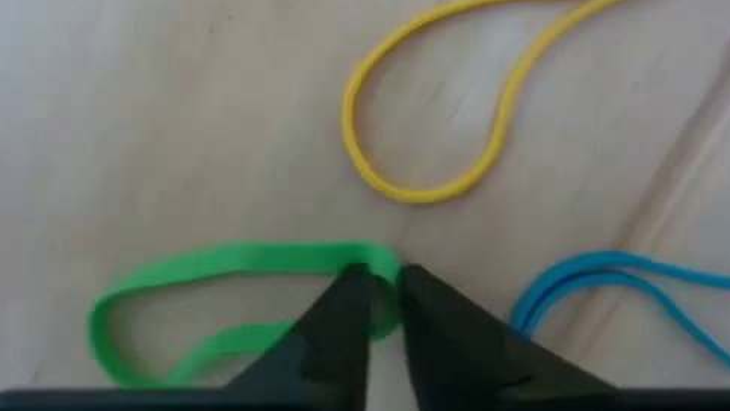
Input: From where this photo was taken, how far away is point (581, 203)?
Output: approx. 10.6 cm
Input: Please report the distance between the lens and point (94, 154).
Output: approx. 10.3 cm
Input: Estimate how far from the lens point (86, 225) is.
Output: approx. 10.7 cm
